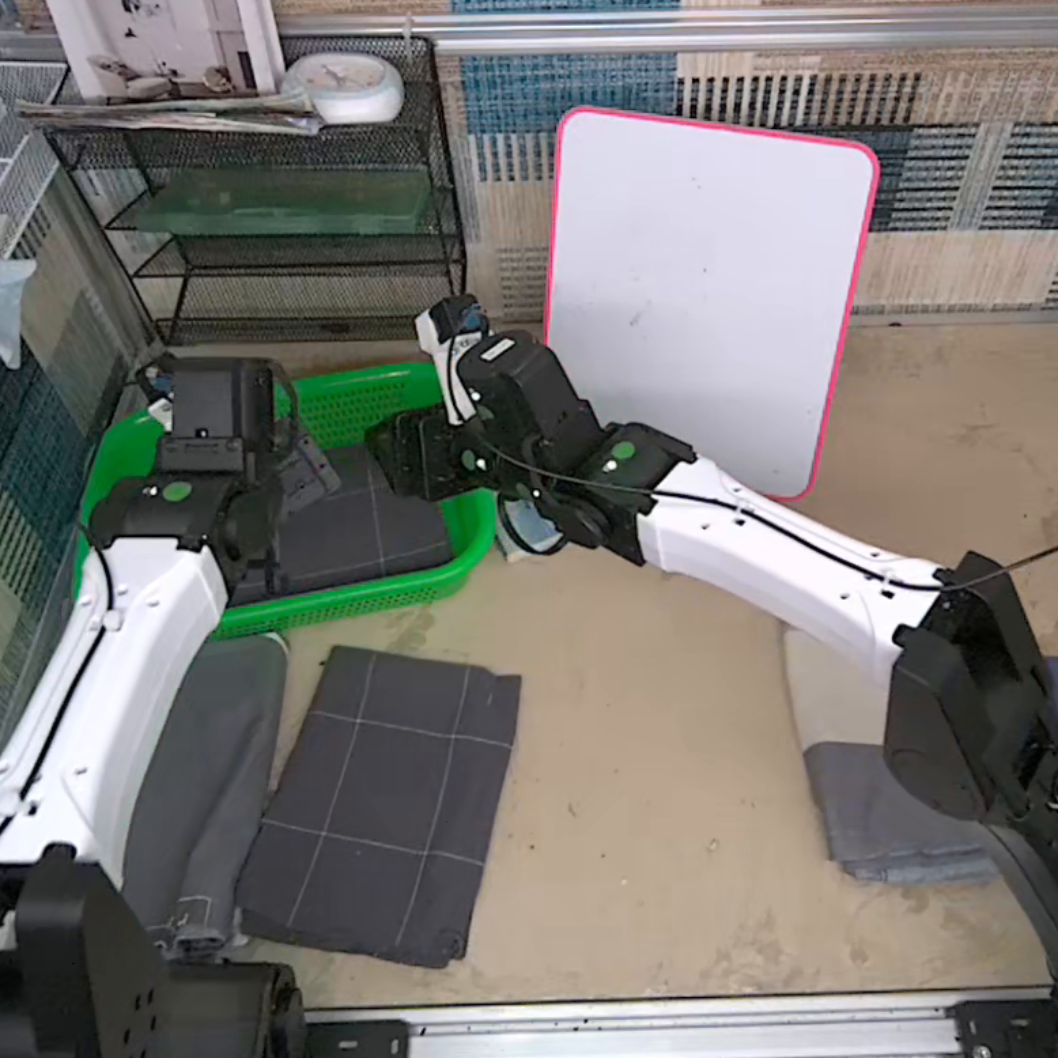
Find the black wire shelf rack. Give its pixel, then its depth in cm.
(346, 229), 95.3 cm
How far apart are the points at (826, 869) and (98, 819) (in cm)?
59.9
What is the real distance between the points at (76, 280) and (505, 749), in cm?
70.4
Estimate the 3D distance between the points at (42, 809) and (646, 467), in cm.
37.7
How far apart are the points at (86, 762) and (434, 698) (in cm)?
48.9
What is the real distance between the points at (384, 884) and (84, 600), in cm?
42.3
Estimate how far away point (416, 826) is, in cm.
85.6
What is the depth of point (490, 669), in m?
0.946
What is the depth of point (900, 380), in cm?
118.6
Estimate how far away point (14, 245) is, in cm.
82.9
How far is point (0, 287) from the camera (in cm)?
79.6
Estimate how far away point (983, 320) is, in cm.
126.7
